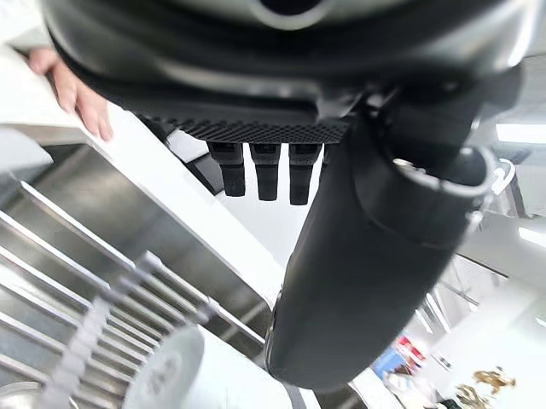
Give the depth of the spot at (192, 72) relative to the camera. 0.04 meters
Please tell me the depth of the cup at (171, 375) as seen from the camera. 0.19 meters
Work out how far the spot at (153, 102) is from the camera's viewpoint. 0.05 meters
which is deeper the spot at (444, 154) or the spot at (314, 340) the spot at (314, 340)
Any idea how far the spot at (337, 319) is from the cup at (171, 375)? 0.18 meters
